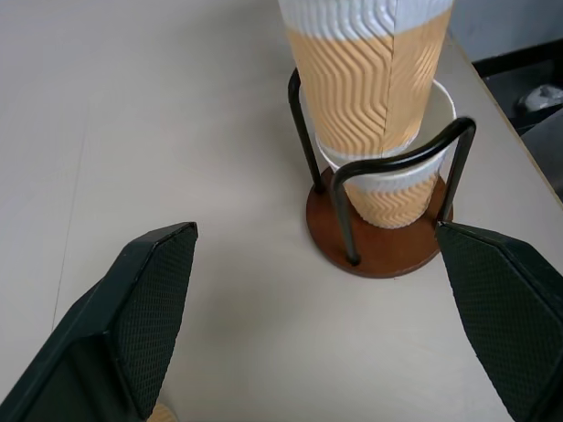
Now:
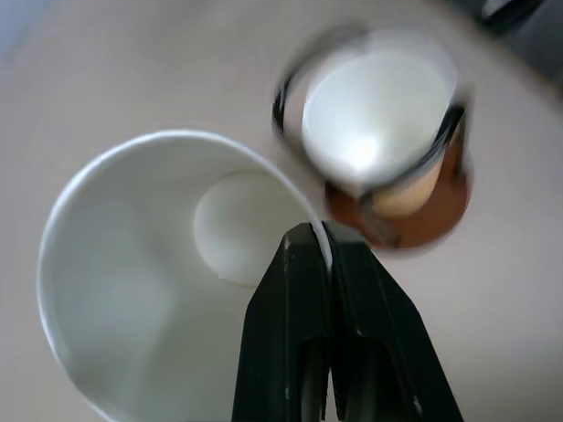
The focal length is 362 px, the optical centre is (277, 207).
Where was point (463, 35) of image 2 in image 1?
[478, 108]
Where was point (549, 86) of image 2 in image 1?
[538, 175]
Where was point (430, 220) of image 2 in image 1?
[394, 255]
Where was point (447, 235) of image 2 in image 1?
[406, 275]
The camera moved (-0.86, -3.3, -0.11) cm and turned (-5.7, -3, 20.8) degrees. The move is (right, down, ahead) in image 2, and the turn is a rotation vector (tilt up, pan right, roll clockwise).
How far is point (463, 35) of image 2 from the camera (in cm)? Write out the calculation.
Match in image 1: (478, 108)
Lens distortion: small
With the camera's turn undone = (478, 108) rotated by (5.7, 3, -20.8) degrees = (453, -9)
Parallax in y = -9 − 35 = -44 px
Pixels from centre = -9 − 207 = -216 px
Depth = (focal length × move down − pixels from centre × move ahead) ÷ parallax = (362 × (-3.3) − (-216) × (-0.11)) ÷ (-44) = (-1194.6 − 23.76) ÷ (-44) = -1218.36 ÷ (-44) = 27.7 cm
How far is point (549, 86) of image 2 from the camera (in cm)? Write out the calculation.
Match in image 1: (538, 175)
Lens distortion: too large to triangulate
Depth by eye ≈ 24.3 cm
